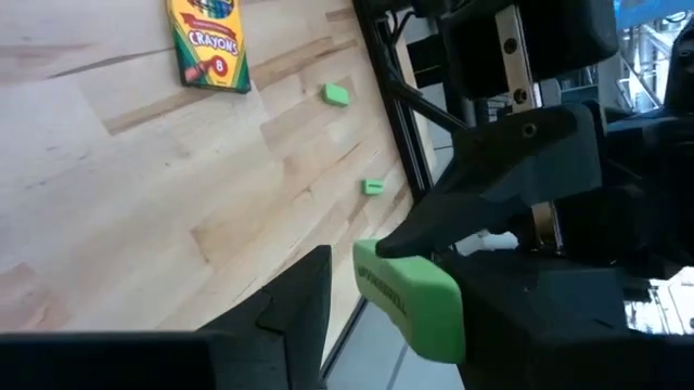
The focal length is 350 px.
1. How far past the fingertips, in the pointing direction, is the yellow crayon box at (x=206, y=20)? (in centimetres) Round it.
Roughly 24 centimetres ahead of the tips.
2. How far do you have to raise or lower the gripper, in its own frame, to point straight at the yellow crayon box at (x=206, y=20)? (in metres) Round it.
For the arm to point straight at the yellow crayon box at (x=206, y=20), its up/down shift in gripper coordinates is 0.10 metres up.
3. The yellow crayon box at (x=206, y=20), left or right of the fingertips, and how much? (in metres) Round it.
Roughly 0.14 metres to the left.
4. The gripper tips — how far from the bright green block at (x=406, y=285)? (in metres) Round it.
The bright green block at (x=406, y=285) is 0.02 metres away.
